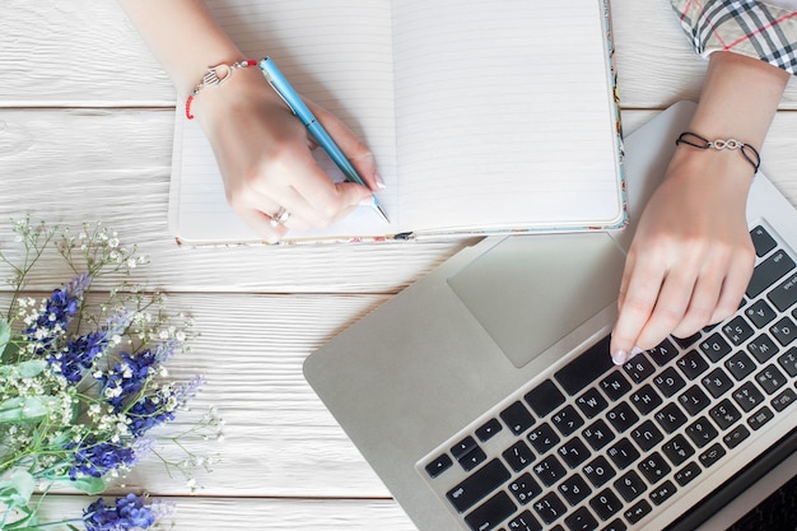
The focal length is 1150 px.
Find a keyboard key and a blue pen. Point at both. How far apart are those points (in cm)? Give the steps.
Keyboard key: pixel (479, 485), depth: about 71.4 cm
Blue pen: pixel (312, 125), depth: about 71.9 cm
Offset in the image plane: about 24.7 cm
Depth offset = 71.9 - 71.4 = 0.5 cm
Total distance = sqrt(offset in the image plane^2 + depth offset^2) = sqrt(24.7^2 + 0.5^2) = 24.7 cm
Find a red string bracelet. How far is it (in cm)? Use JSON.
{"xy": [215, 79], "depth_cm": 74.0}
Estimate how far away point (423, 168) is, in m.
0.74
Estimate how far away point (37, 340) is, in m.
0.74
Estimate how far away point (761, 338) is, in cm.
72.7
